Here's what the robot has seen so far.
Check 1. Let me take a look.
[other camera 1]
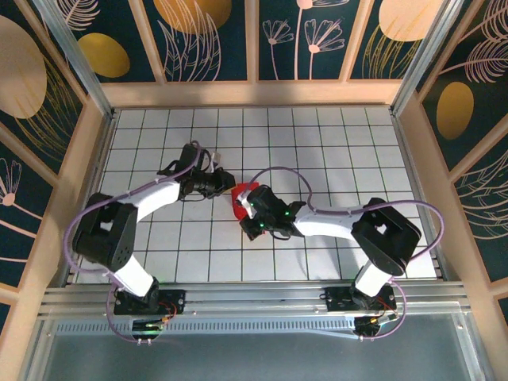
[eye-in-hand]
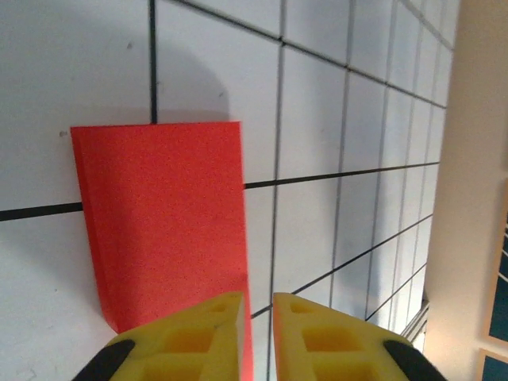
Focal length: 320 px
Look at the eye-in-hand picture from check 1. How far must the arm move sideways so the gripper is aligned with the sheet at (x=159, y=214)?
About 1.9 inches left, I think.

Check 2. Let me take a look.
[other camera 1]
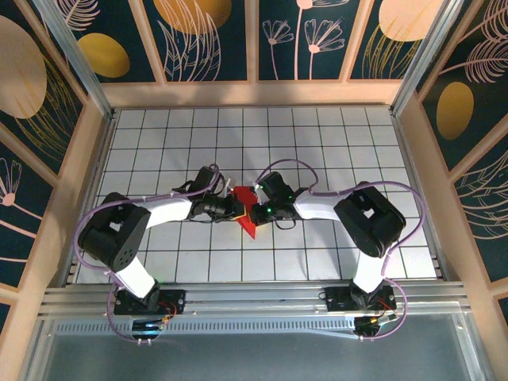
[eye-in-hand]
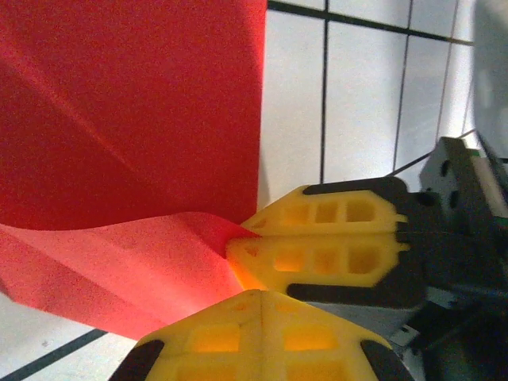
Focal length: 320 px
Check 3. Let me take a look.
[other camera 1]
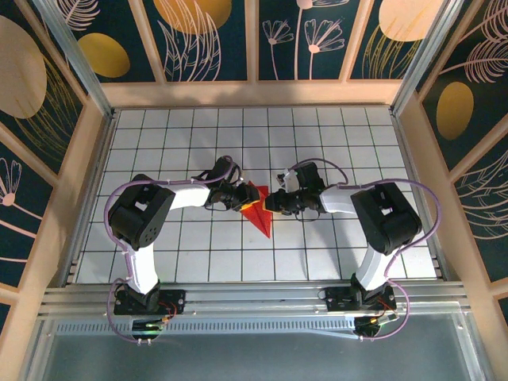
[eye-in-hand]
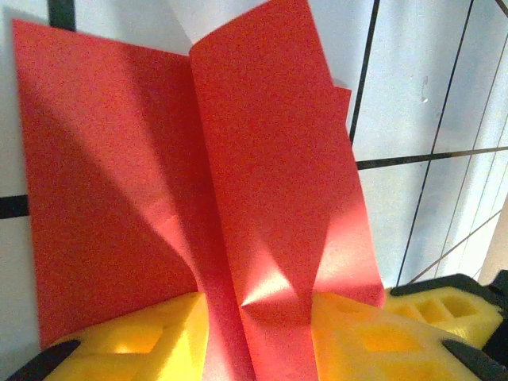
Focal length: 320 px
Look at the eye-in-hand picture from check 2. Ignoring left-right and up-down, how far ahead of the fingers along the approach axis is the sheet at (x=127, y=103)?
I'd say 0.9 inches.

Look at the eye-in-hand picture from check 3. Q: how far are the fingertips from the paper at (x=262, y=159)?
Around 1.8 inches, I'd say.

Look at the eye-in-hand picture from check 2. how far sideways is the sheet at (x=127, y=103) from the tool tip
That's 1.5 inches left.

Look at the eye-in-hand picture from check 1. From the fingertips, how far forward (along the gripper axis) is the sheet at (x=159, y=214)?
Approximately 2.5 inches.

